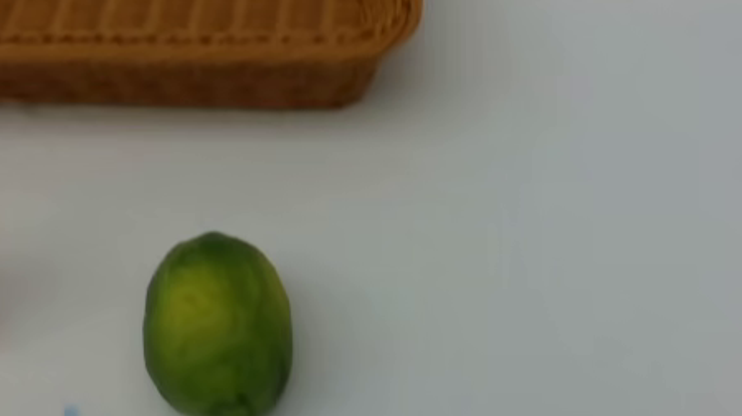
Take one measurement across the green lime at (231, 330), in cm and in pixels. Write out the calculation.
Physical span: about 5.6 cm
Opposite edges: (144, 330), (291, 330)
Apparent span = 291 - 144 = 147 px
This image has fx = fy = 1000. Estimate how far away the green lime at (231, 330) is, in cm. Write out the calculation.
Depth = focal length * physical span / apparent span = 1000 * 5.6 / 147 = 38.1 cm
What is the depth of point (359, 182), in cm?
50.3
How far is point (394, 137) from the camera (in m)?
0.52
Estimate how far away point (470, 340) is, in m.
0.44
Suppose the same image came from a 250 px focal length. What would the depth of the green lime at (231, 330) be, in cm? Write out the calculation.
Depth = focal length * physical span / apparent span = 250 * 5.6 / 147 = 9.5 cm
